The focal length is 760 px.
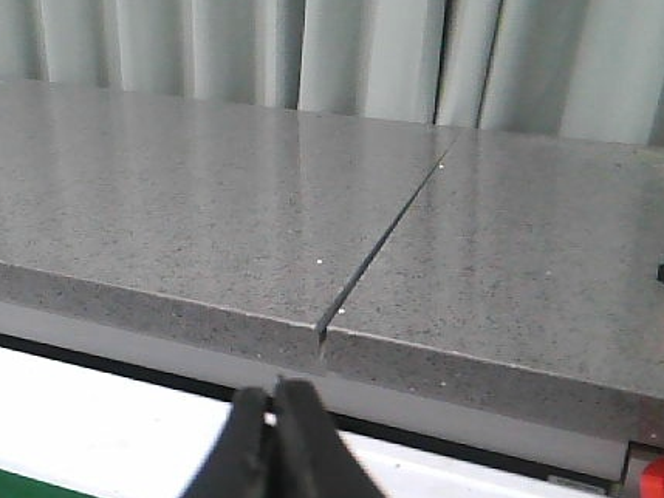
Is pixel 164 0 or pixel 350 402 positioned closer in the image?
pixel 350 402

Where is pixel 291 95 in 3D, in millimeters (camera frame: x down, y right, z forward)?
(-247, -65, 1219)

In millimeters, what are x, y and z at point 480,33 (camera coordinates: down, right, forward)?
(-298, 204, 1073)

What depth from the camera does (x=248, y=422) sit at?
0.329 feet

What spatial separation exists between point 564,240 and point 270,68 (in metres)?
0.615

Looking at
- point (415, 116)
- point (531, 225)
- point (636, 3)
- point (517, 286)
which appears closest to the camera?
point (517, 286)

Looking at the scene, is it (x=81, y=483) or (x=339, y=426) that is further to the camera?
(x=339, y=426)

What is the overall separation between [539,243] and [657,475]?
25.4 centimetres

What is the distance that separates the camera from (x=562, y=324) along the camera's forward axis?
1.965ft

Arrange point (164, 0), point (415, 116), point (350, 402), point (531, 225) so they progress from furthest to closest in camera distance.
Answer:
point (164, 0) → point (415, 116) → point (531, 225) → point (350, 402)

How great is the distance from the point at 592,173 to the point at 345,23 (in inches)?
17.05

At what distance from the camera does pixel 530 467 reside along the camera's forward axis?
588 mm

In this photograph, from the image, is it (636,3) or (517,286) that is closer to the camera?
(517,286)

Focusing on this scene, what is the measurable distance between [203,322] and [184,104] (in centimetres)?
67.8

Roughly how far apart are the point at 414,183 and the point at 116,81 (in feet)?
2.254

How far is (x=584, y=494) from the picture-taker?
0.568 metres

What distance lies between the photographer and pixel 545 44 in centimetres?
109.1

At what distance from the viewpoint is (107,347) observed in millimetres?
668

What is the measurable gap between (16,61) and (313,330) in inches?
42.01

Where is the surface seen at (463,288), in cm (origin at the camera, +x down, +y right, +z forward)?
(3.3, 10.9, 64.6)

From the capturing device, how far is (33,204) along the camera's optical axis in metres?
0.781

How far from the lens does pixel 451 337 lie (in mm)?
571

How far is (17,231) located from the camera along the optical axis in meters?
0.716
